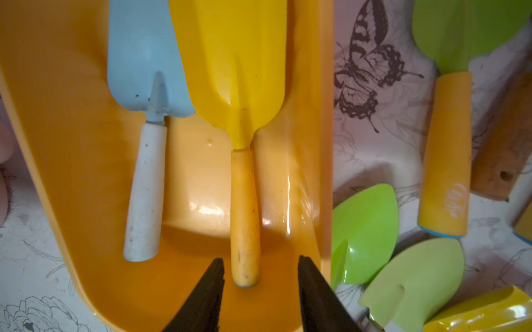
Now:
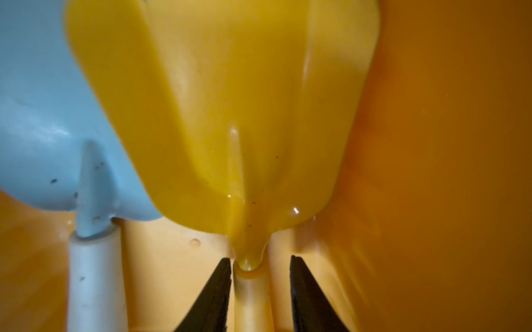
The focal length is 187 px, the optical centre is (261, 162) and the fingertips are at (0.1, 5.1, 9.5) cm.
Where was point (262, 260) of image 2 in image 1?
[249, 145]
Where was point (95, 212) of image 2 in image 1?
[157, 109]
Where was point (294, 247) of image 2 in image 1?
[273, 149]
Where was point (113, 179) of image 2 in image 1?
[167, 95]
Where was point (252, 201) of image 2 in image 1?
[243, 107]
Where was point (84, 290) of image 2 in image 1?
[146, 153]
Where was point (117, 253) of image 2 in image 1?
[164, 139]
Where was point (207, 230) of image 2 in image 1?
[216, 126]
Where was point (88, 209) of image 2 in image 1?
[154, 106]
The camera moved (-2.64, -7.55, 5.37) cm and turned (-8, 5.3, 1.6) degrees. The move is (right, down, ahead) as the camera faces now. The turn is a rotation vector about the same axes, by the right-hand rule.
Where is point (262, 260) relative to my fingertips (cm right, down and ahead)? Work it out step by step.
In image 1: (249, 145)
Lens distortion: small
Corrected for the turn = (249, 145) rotated by (8, -5.3, -1.6) degrees = (230, 118)
Disparity in y = 118 - 260 = -142 px
Pixels from centre = 118 - 162 = -44 px
Depth = (focal length × move down - pixels from centre × move ahead) / disparity = (187 × (-7.55) - (-44) × 5.37) / (-142) = (-1411.85 - (-236.28)) / (-142) = -1175.57 / (-142) = 8.3 cm
Right of the camera ≈ 0.1 cm
Down from the camera ≈ 4.0 cm
Offset = (right, down, depth) - fingertips = (0.1, 4.0, 8.3) - (0.1, 5.1, 9.5) = (0.0, -1.1, -1.2) cm
Between the fingers? maybe
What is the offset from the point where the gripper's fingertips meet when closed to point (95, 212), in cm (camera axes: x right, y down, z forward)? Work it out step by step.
In image 1: (157, 109)
Lens distortion: small, but non-square pixels can throw off triangulation
Depth ≈ 7.7 cm
Right of the camera = (x - centre x) × depth / focal length = (95 - 261) × 7.7 / 187 = -6.8 cm
Down from the camera = (y - centre y) × depth / focal length = (212 - 162) × 7.7 / 187 = 2.1 cm
Offset = (right, down, depth) - fingertips = (-6.8, 2.1, 7.7) - (0.1, 5.1, 9.5) = (-6.9, -3.0, -1.8) cm
Between the fingers? no
